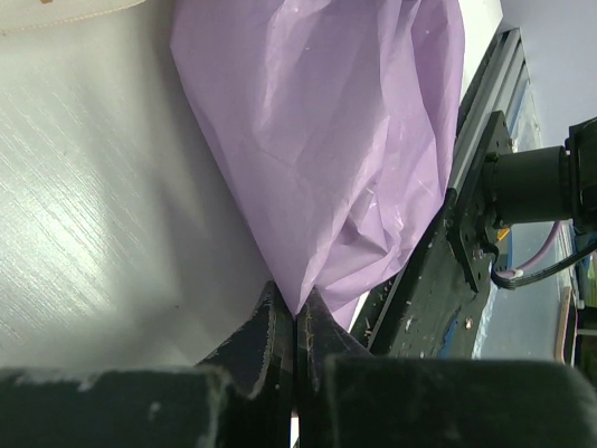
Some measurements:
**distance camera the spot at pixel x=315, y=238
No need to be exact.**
12cm

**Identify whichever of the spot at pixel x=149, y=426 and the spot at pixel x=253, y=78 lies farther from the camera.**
the spot at pixel x=253, y=78

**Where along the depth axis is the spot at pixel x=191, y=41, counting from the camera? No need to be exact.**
13cm

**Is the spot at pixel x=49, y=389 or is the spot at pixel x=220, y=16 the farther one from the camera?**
the spot at pixel x=220, y=16

